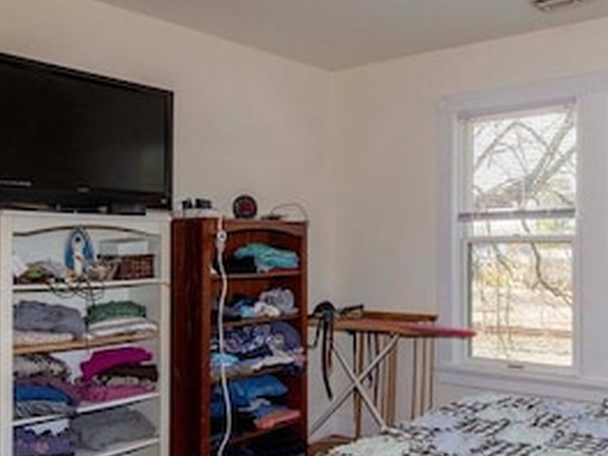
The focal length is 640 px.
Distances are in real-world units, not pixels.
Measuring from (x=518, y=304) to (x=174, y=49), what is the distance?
2403 millimetres

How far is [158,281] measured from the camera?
129 inches

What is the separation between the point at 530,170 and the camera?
11.7 feet

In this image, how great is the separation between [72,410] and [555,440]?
6.69 ft

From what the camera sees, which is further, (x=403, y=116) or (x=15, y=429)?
(x=403, y=116)

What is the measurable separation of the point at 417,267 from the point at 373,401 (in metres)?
0.93

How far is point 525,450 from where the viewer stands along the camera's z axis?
6.37 feet

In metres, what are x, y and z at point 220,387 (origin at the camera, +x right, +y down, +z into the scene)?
(-0.41, 0.85, 3.50)

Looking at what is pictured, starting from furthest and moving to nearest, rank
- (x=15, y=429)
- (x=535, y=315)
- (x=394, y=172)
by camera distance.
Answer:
(x=394, y=172) > (x=535, y=315) > (x=15, y=429)

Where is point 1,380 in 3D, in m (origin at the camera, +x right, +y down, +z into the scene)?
(-1.13, 0.61, 2.78)

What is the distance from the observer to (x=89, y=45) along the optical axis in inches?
137

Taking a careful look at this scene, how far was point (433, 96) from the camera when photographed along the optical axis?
3.96m

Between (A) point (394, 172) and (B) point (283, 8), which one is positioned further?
(A) point (394, 172)

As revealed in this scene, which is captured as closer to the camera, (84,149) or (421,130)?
(84,149)

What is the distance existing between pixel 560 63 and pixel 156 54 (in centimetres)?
219

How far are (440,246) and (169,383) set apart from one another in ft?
5.59

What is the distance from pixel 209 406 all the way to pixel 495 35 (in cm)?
256

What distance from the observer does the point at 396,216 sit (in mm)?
4137

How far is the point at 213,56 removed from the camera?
3.95 meters

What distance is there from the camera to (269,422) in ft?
11.7

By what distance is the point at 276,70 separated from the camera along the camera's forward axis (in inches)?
167

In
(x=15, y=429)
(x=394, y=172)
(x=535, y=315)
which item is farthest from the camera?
(x=394, y=172)

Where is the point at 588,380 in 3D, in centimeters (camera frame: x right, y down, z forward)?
(153, 82, 317)
